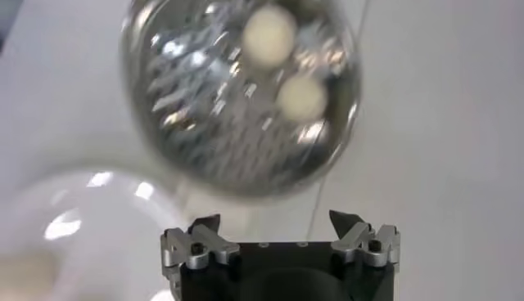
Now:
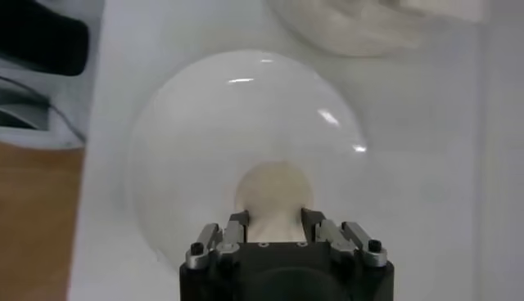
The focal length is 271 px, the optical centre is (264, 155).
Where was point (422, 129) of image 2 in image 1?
[259, 238]
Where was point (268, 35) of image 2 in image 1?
[139, 148]
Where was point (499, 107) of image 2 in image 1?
[325, 226]
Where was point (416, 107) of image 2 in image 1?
[257, 220]
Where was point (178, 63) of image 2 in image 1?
[46, 162]
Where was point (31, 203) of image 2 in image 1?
out of view
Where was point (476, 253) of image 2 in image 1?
out of view
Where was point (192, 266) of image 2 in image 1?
on the gripper
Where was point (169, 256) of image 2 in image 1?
out of view
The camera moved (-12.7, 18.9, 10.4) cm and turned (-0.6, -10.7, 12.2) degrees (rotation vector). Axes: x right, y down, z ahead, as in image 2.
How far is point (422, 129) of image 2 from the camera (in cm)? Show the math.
Match in image 1: (259, 238)
Lens distortion: small
With the camera's turn undone = (259, 238) rotated by (0.6, 10.7, -12.2) degrees = (327, 230)
Parallax in y = 230 − 129 = 101 px
Pixels from centre = 230 − 155 = 75 px
Depth = (focal length × move down − pixels from centre × move ahead) / parallax = (271 × 18.9 − 75 × 10.4) / 101 = (5121.9 − 780) / 101 = 4341.9 / 101 = 43.0 cm
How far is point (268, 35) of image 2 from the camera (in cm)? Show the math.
Match in image 1: (139, 148)
Lens distortion: small
With the camera's turn undone = (139, 148) rotated by (0.6, 10.7, -12.2) degrees = (197, 165)
Parallax in y = 165 − 35 = 130 px
Pixels from centre = 165 − 155 = 10 px
Depth = (focal length × move down − pixels from centre × move ahead) / parallax = (271 × 18.9 − 10 × 10.4) / 130 = (5121.9 − 104) / 130 = 5017.9 / 130 = 38.6 cm
